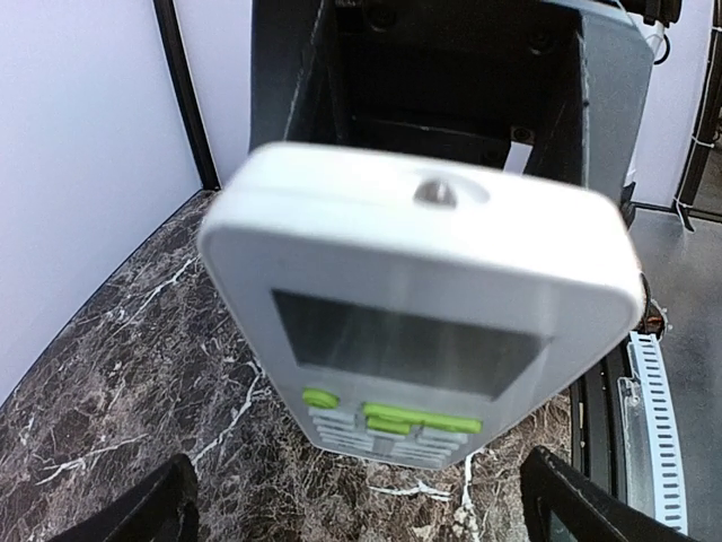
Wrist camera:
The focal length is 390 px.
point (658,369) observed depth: 33.3 cm.
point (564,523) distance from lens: 6.8 cm.
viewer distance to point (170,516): 7.7 cm.
